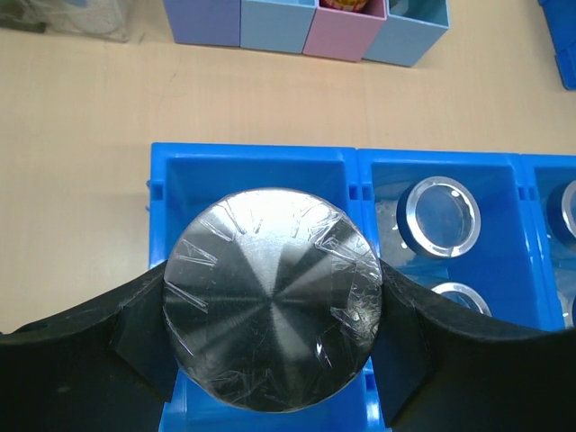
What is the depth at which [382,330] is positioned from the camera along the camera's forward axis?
0.112m

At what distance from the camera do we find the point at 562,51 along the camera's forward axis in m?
0.477

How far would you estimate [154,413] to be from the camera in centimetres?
10.3

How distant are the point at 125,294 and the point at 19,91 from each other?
0.360 meters

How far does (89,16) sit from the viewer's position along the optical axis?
338mm

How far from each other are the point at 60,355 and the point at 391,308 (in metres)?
0.082

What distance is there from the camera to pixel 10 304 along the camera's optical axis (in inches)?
11.91

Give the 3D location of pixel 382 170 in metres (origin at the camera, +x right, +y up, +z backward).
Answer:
(0.075, 0.041, -0.286)

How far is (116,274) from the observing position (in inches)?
12.73

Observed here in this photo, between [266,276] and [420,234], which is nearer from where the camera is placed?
[266,276]

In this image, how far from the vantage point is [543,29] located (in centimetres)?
49.4

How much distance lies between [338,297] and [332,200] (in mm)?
195

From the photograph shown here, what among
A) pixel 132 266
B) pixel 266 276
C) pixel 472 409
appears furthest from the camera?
pixel 132 266

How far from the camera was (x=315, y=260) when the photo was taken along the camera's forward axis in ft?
0.337

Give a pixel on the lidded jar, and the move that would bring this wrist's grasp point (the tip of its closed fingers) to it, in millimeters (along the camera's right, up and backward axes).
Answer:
(273, 316), offset (1, -11, 49)

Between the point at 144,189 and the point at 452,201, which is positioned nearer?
the point at 452,201

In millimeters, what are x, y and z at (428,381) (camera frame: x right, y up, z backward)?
(30, -35, -76)

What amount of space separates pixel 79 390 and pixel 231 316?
0.042m
